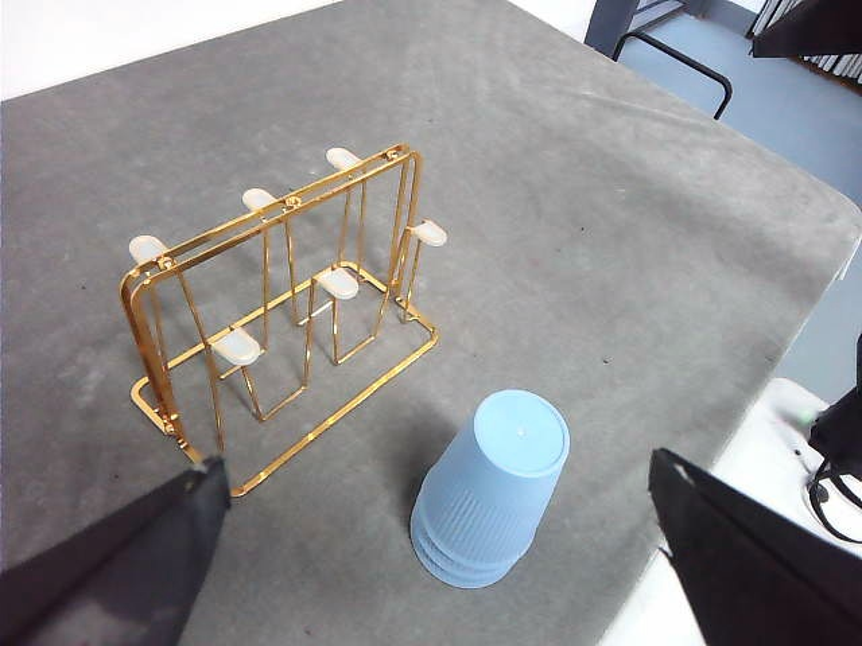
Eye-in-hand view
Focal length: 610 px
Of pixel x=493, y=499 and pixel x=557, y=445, pixel x=493, y=499 is lower.
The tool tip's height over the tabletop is 34cm.
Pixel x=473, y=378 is 0cm above the tabletop.
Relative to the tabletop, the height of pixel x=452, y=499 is 10cm.
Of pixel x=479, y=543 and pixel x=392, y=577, pixel x=392, y=577 is lower.
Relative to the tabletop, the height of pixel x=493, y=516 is 11cm.
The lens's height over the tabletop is 45cm.
